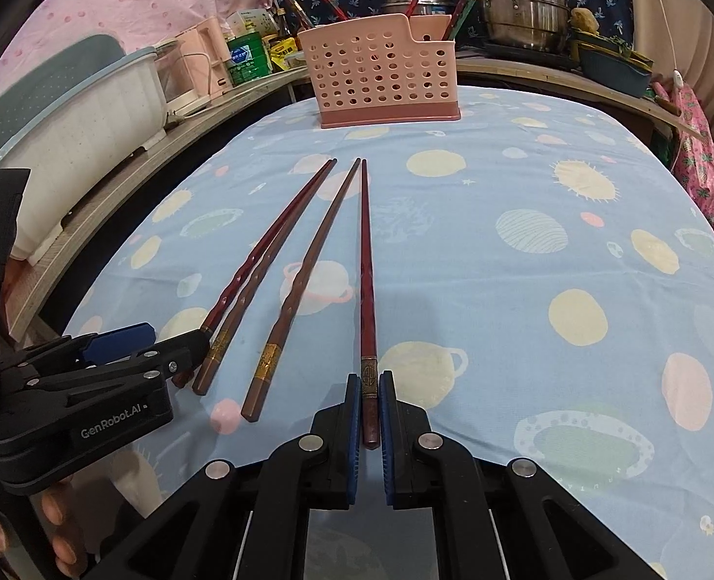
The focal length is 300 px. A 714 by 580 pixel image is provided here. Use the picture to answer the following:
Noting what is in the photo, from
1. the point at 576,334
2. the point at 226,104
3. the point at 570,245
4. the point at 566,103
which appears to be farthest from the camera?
the point at 226,104

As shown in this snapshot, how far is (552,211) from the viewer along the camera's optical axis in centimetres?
17.7

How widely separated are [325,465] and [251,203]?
0.817 ft

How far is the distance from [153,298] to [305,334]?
15.2 cm

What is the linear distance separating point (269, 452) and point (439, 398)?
0.078 metres

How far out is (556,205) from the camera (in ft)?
0.592

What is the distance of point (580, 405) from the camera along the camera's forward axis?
97mm

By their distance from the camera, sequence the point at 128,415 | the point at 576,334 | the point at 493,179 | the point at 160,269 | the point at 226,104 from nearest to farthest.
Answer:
the point at 128,415
the point at 576,334
the point at 493,179
the point at 160,269
the point at 226,104

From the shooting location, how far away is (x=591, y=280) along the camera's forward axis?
0.134m

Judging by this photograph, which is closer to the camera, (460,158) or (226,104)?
(460,158)

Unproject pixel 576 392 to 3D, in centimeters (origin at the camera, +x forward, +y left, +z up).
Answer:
(10.1, -9.6, -4.3)

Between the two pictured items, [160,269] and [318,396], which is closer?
[318,396]

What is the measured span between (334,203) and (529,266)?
0.474 ft

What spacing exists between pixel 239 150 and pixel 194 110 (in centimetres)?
29.5

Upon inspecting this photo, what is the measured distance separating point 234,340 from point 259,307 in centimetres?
2.5

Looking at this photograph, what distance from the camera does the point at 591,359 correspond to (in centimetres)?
10.8

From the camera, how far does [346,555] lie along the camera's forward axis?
0.263 feet

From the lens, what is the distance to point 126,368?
0.094 m

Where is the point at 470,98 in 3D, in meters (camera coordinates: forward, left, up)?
(0.381, -0.173, 0.304)

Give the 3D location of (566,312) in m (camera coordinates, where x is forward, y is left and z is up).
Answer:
(0.127, -0.106, -0.010)

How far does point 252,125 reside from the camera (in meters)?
0.474

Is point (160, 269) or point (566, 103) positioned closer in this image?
point (160, 269)

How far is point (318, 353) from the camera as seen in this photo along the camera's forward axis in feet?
0.472
